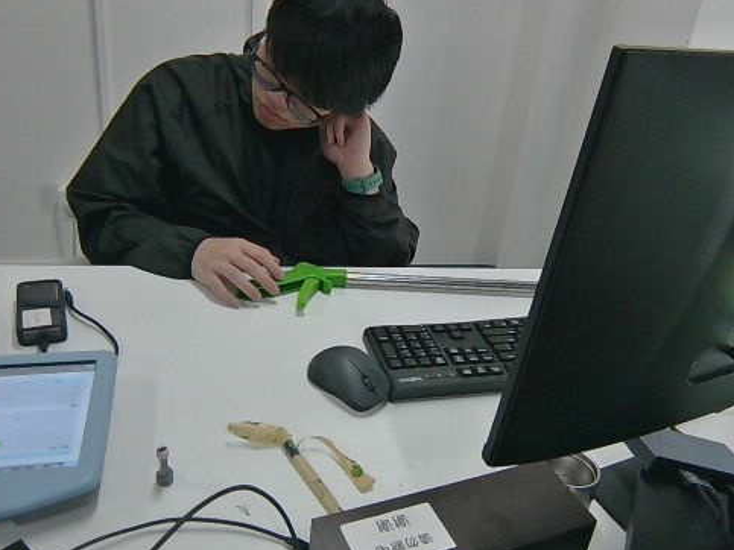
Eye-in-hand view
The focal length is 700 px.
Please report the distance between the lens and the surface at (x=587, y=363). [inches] around 19.7 inches
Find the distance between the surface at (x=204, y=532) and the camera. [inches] around 24.3 inches
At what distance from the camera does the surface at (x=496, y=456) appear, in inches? around 20.7 inches
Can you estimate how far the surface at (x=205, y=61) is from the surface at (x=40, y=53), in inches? around 40.8 inches
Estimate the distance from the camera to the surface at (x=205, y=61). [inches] around 46.8 inches
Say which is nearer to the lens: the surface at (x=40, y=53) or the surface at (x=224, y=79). the surface at (x=224, y=79)
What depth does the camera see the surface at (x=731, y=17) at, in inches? around 62.9 inches
